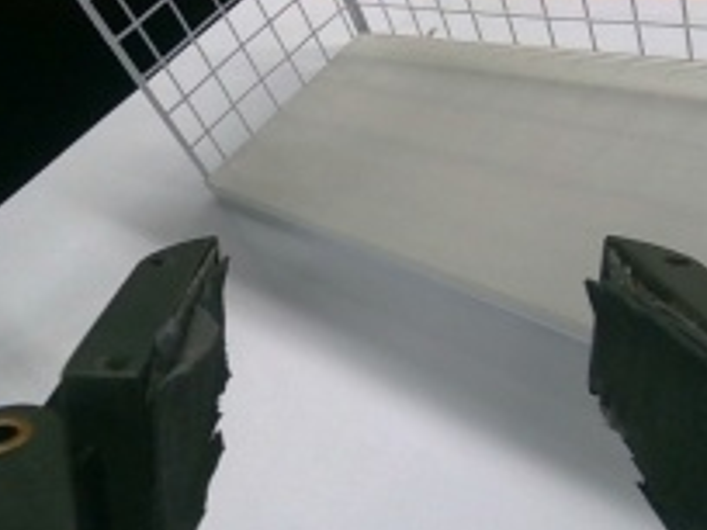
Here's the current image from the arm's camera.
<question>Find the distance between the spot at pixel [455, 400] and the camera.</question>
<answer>296 mm</answer>
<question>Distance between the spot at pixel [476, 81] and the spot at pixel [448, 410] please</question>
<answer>195 mm</answer>
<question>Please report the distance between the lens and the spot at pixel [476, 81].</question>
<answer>407 mm</answer>
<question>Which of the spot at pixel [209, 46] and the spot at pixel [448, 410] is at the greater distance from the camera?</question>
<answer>the spot at pixel [209, 46]</answer>
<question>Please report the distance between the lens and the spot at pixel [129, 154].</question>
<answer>551 mm</answer>
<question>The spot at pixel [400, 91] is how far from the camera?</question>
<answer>432 mm</answer>
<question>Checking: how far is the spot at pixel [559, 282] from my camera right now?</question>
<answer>294 mm</answer>
